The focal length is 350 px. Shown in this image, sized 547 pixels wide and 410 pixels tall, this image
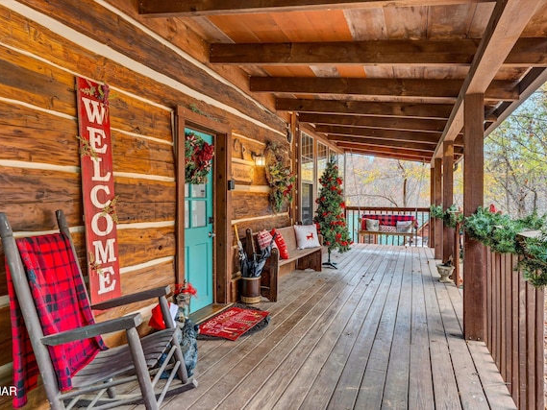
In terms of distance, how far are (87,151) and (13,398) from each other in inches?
53.1

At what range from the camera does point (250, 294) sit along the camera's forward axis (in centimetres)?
407

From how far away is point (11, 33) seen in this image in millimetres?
1796

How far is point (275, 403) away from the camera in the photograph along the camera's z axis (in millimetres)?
2078

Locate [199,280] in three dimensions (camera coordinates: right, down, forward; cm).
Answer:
(-78, 81, 372)

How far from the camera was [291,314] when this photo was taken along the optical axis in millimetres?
3697

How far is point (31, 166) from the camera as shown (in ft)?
6.23

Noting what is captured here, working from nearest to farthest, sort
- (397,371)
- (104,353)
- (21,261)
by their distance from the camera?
(21,261), (104,353), (397,371)

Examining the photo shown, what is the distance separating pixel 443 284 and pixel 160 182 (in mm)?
4222

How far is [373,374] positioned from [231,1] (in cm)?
277

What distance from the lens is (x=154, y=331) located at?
281cm

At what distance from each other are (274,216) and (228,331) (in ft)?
8.21

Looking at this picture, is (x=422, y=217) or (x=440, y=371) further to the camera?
(x=422, y=217)

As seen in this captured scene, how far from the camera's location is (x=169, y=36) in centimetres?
301

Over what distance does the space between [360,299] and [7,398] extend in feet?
11.4

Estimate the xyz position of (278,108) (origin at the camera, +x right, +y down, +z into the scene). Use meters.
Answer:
(0.08, -1.54, 5.54)

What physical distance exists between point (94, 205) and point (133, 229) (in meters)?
0.44

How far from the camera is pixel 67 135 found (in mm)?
2100

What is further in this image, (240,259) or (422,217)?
(422,217)

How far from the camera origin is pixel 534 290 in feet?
6.06

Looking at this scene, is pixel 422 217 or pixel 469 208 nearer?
pixel 469 208

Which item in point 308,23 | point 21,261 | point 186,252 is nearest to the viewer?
point 21,261

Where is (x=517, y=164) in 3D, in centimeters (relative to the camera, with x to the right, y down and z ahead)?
(787, -130, 1108)
